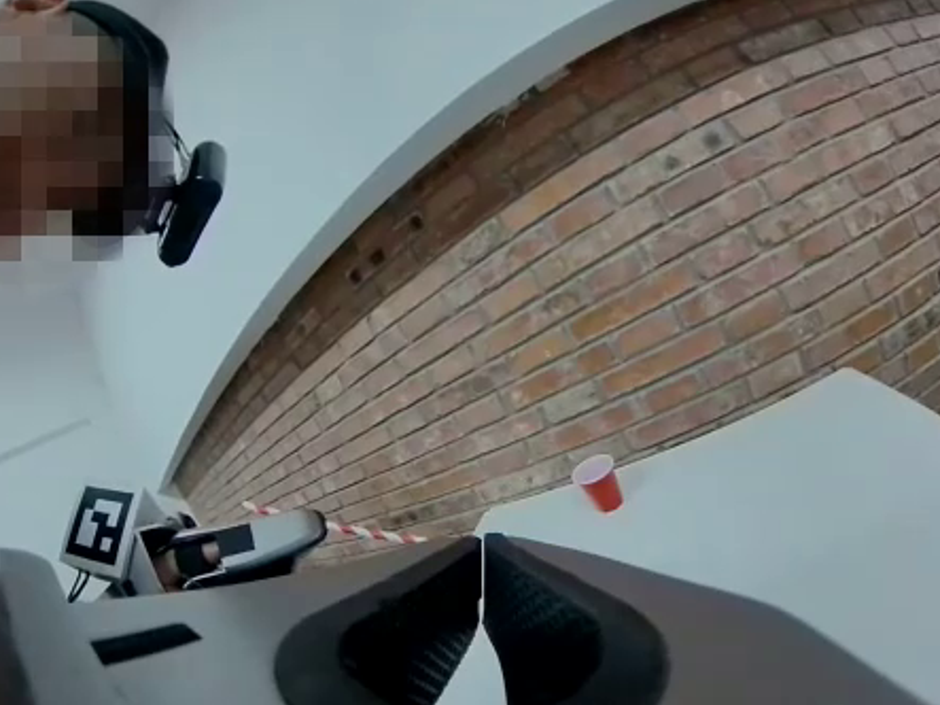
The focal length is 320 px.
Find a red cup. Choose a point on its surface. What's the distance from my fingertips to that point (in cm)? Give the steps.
Where the fingertips would meet: at (461, 525), depth: about 10.7 cm
Red cup: at (595, 474), depth: about 51.7 cm
Ahead = object depth - fingertip depth = 51.7 - 10.7 = 41.0 cm
Right of the fingertips: about 20.1 cm
Down from the fingertips: about 11.8 cm
Distance = sqrt(ahead^2 + right^2 + down^2) = sqrt(41.0^2 + 20.1^2 + 11.8^2) = 47.2 cm
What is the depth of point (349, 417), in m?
0.84
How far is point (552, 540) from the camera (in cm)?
52.1
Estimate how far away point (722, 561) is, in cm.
29.2
